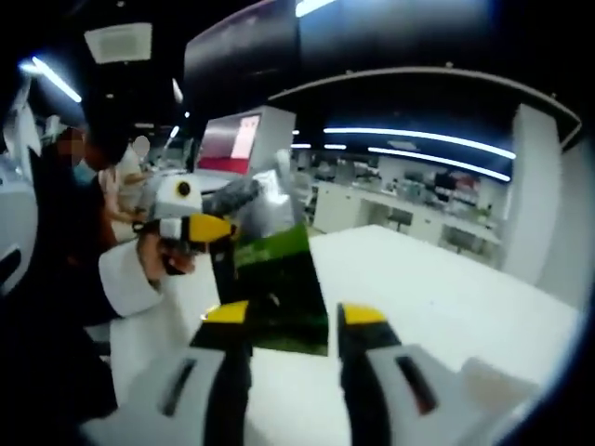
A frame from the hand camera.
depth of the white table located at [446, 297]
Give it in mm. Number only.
377
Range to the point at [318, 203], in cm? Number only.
314.8
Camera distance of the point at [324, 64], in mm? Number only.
2375
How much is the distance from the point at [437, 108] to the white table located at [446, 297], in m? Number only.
3.716
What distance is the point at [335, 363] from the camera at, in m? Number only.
0.220
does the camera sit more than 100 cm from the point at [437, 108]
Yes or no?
yes
